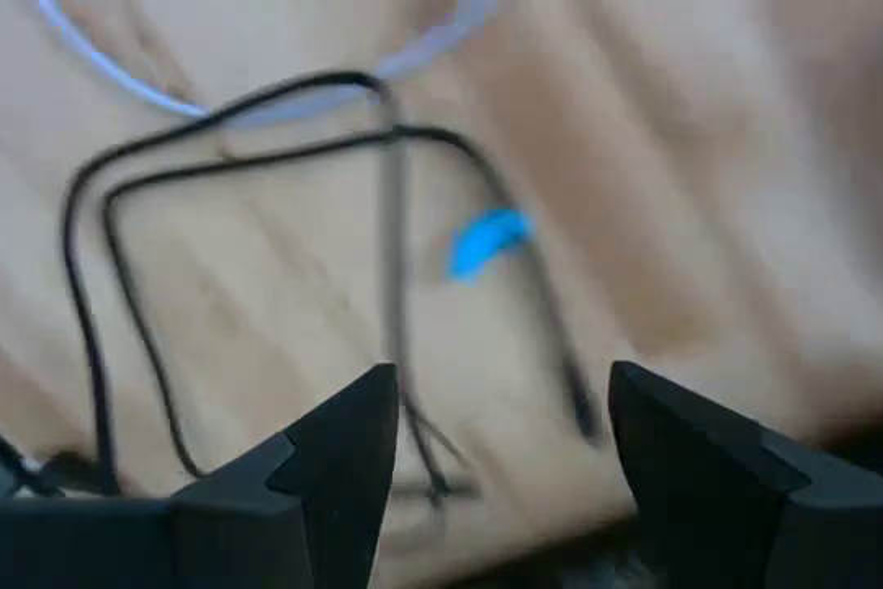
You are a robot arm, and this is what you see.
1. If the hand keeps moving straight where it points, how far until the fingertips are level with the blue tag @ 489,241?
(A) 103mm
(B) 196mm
A
